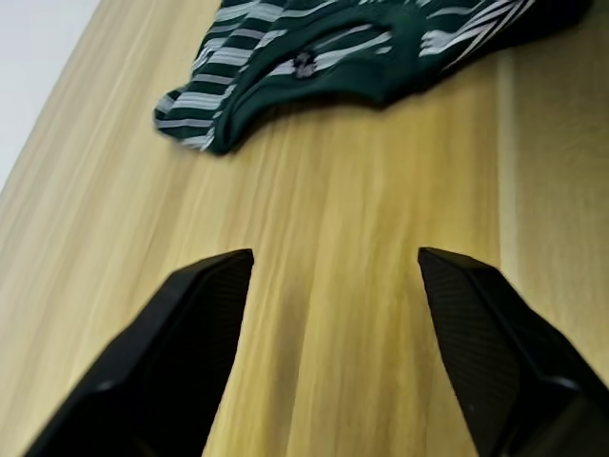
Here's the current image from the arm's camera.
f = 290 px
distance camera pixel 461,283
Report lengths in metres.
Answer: 0.071 m
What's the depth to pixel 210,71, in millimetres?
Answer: 230 mm
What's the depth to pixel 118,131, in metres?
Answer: 0.308 m
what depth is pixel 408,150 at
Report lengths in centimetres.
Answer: 15.6 cm
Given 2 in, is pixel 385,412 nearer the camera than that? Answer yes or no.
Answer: no
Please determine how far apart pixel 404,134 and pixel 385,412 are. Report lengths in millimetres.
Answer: 138 mm
